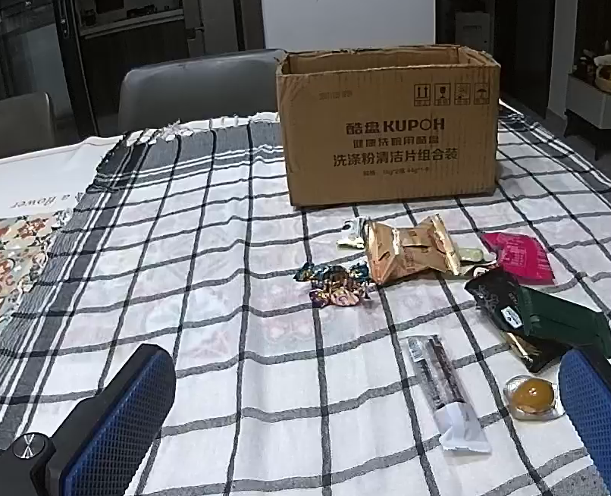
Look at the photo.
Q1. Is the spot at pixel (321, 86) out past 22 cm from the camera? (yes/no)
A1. yes

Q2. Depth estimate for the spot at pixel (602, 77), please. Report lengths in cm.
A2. 195.2 cm

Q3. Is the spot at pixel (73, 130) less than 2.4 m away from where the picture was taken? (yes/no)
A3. yes

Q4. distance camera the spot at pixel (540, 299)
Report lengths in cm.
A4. 31.7 cm

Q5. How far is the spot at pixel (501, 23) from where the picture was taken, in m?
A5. 3.072 m

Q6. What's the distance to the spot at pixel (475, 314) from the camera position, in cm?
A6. 35.6 cm

